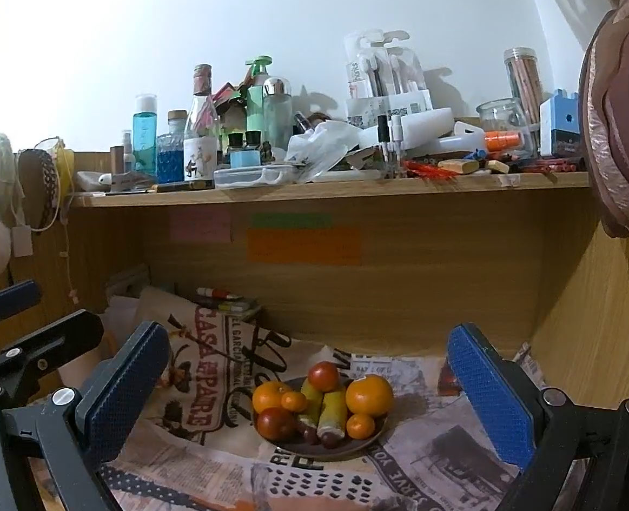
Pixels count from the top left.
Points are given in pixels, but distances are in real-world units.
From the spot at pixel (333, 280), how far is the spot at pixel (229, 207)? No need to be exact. 23 cm
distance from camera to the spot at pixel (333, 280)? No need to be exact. 58 cm
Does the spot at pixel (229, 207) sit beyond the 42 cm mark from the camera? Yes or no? Yes
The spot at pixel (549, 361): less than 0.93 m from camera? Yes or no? Yes
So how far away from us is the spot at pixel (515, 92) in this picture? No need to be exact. 37 cm
